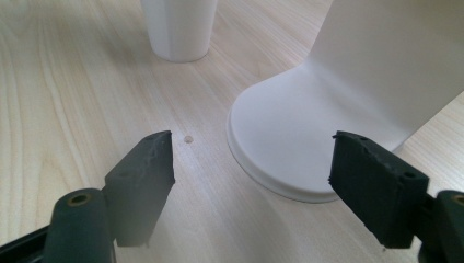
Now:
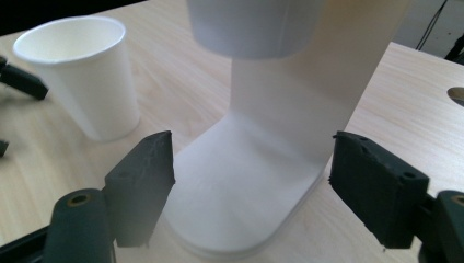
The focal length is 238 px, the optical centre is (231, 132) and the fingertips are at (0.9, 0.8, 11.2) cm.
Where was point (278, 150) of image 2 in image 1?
[359, 107]
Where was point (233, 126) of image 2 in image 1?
[310, 75]
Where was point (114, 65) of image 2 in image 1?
out of view
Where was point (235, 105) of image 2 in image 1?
[318, 54]
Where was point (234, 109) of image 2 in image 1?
[316, 57]
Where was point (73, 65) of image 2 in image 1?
out of view
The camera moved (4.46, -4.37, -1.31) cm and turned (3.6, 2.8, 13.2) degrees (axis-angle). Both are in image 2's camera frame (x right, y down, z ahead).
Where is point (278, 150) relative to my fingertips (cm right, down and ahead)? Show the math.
Match in image 1: (359, 107)
Lens distortion: small
With the camera's turn undone = (359, 107) rotated by (-3.6, -2.8, -13.2) degrees = (336, 96)
Parallax in x = 336 - 278 = 58 px
Pixels from centre = 336 - 231 = 105 px
Depth = (focal length * move right - pixels from centre * move ahead) / parallax = (238 * 4.46 - 105 * (-1.31)) / 58 = (1061.48 - (-137.55)) / 58 = 1199.03 / 58 = 20.7 cm
Right of the camera = (x - centre x) * depth / focal length = (278 - 231) * 20.7 / 238 = 4.1 cm
Down from the camera = (y - centre y) * depth / focal length = (150 - 132) * 20.7 / 238 = 1.6 cm
From the fingertips = (right, down, depth) - fingertips = (4.1, 1.6, 20.7) - (0.9, 0.8, 11.2) = (3.2, 0.8, 9.5) cm
Would closing now pinch that exact spot? no
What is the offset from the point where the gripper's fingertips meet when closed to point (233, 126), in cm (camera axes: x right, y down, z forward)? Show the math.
Match in image 1: (310, 75)
Lens distortion: small
With the camera's turn undone = (310, 75) rotated by (-3.6, -2.8, -13.2) degrees = (283, 76)
Parallax in x = 283 - 233 = 50 px
Pixels from centre = 283 - 231 = 52 px
Depth = (focal length * move right - pixels from centre * move ahead) / parallax = (238 * 4.46 - 52 * (-1.31)) / 50 = (1061.48 - (-68.12)) / 50 = 1129.6 / 50 = 22.6 cm
Right of the camera = (x - centre x) * depth / focal length = (233 - 231) * 22.6 / 238 = 0.2 cm
Down from the camera = (y - centre y) * depth / focal length = (126 - 132) * 22.6 / 238 = -0.6 cm
From the fingertips = (right, down, depth) - fingertips = (0.2, -0.6, 22.6) - (0.9, 0.8, 11.2) = (-0.7, -1.4, 11.4) cm
Would closing now pinch that exact spot? no
